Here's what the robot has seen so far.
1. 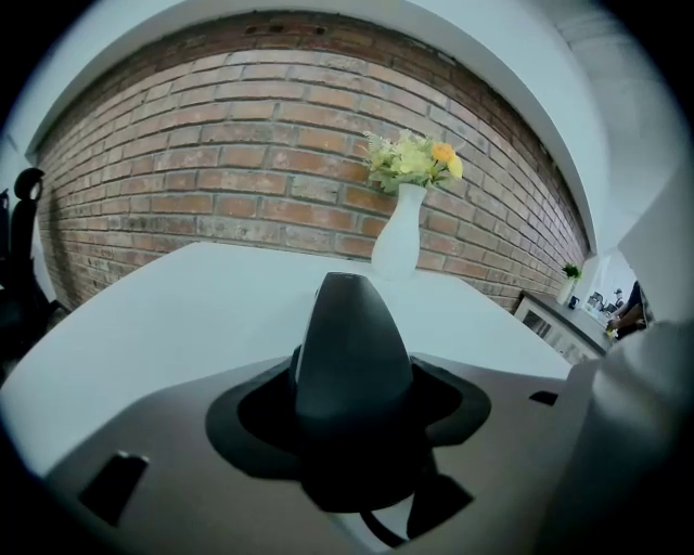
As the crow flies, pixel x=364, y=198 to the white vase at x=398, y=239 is 136 mm.
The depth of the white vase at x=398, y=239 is 314 mm.
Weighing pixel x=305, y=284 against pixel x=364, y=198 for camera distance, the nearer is pixel x=305, y=284.
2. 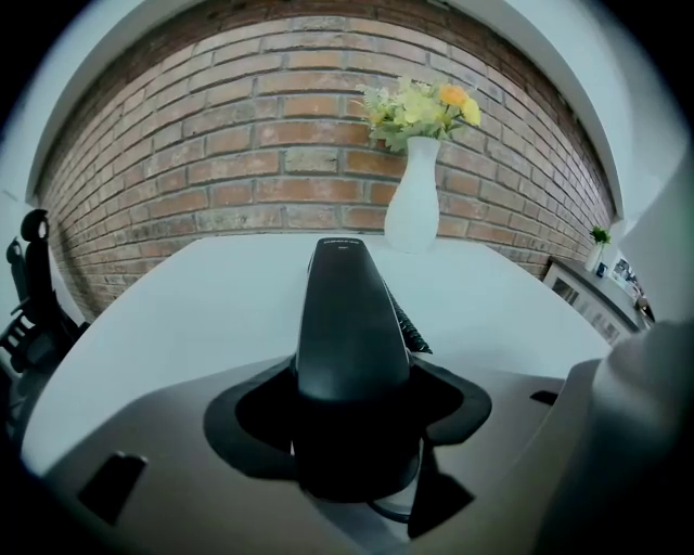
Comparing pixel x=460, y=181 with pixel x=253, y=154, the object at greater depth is pixel x=460, y=181.
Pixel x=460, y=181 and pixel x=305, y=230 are 395 mm apart.
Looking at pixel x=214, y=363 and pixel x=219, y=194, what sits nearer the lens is pixel x=214, y=363.
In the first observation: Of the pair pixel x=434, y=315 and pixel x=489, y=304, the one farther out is pixel x=489, y=304.
